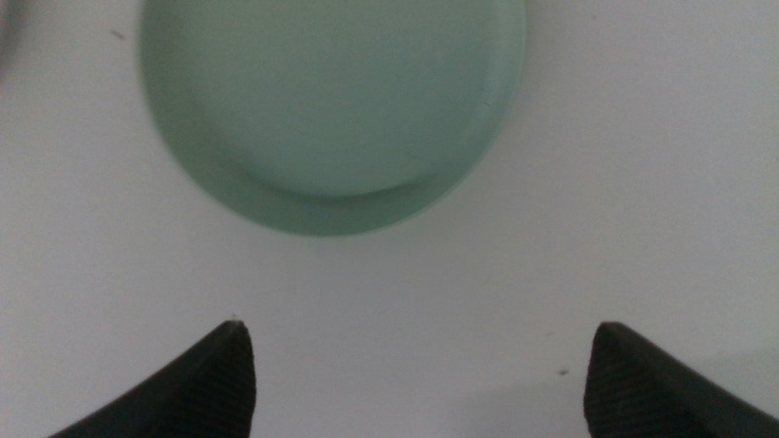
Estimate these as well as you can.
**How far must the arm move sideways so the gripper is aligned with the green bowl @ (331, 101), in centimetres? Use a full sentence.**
Lining my fingers up with the green bowl @ (331, 101) takes a sideways move of 3.5 centimetres left.

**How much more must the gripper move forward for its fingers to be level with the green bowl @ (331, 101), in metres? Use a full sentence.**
Along where the gripper points, the separation between its tips and the green bowl @ (331, 101) is 0.179 metres.

